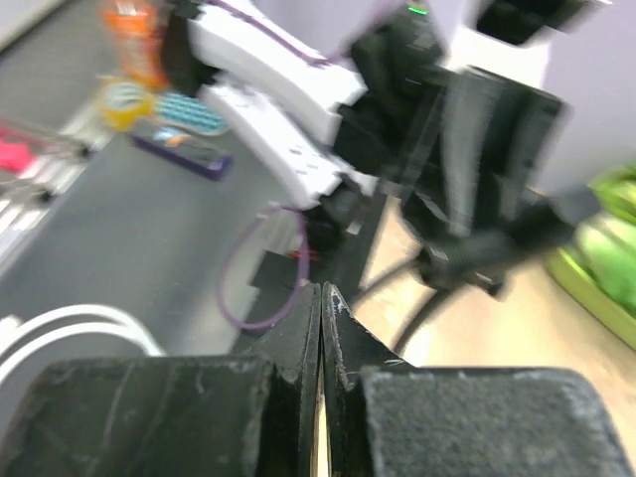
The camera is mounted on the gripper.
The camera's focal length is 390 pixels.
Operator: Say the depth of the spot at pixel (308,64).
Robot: 38.4 cm
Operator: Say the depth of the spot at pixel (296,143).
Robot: 49.9 cm
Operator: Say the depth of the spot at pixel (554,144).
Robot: 68.8 cm
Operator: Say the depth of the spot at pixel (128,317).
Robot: 56.5 cm
